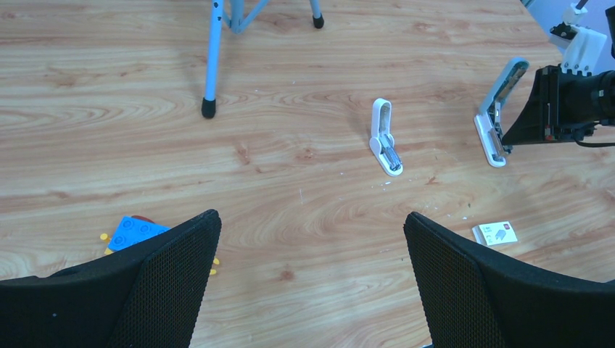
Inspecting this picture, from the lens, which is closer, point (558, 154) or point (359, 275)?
point (359, 275)

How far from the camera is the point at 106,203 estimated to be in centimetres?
35.8

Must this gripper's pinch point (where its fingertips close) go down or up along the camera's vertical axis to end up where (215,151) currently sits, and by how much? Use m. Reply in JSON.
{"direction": "up", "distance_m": 0.053}

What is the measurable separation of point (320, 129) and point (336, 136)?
1.04 inches

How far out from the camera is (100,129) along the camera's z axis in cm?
39.6

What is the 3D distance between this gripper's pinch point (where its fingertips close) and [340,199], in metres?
0.281

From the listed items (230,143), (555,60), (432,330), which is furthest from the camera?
(555,60)

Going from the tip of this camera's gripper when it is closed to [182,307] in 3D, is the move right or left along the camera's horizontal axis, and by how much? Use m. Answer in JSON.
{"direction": "left", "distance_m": 0.045}

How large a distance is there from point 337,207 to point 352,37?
35.3 centimetres

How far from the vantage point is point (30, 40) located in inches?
16.99

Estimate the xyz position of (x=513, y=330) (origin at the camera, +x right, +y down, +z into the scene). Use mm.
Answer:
(44, 34, 69)

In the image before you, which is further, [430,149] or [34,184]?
[430,149]

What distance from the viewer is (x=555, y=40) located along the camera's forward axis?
413 millimetres

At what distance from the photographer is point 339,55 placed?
0.561m

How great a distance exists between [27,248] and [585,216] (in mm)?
773

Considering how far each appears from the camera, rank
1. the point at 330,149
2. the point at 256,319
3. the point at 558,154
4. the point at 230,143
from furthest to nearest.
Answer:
the point at 558,154 → the point at 330,149 → the point at 230,143 → the point at 256,319

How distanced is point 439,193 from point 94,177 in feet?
1.509

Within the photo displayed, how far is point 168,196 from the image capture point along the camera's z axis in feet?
1.237

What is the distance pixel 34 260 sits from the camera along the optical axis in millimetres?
317

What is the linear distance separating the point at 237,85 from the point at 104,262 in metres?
0.430

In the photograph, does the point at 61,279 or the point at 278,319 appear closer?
the point at 61,279

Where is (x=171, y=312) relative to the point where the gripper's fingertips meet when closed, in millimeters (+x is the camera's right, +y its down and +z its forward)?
(-45, 25, -50)

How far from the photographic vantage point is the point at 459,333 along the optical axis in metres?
0.094

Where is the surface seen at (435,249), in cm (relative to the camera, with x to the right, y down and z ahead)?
(4.4, 2.6, 11.2)

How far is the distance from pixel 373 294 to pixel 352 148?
0.209 metres

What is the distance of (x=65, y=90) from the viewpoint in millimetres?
410

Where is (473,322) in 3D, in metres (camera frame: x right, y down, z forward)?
(0.044, 0.040, 0.086)
